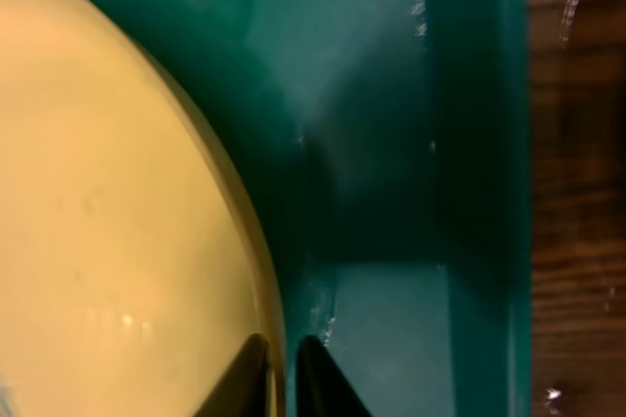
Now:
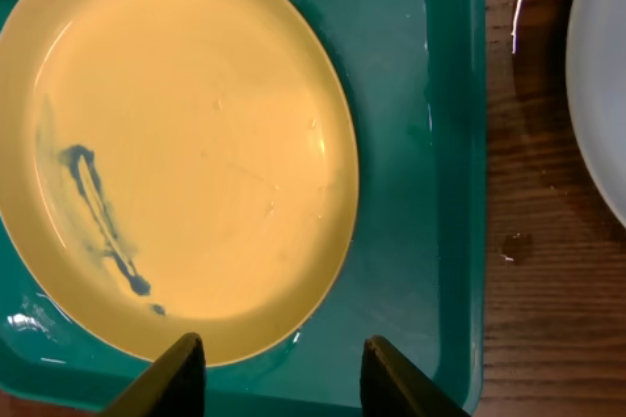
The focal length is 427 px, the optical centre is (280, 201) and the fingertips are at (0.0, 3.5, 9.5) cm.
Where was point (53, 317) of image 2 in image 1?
out of view
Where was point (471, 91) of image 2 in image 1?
[509, 213]
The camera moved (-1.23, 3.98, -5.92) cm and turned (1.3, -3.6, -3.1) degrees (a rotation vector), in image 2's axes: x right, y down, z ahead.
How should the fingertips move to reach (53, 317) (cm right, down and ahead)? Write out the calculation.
Same point in image 1: out of view, so can't triangulate
Estimated depth ≈ 25.2 cm
Right of the camera ≈ -13.6 cm
Down from the camera ≈ 6.9 cm
From the fingertips = (right, down, depth) - fingertips = (-13.6, 6.9, 25.2) - (0.0, 3.5, 9.5) = (-13.6, 3.4, 15.7) cm
Would the fingertips close on that exact spot? no
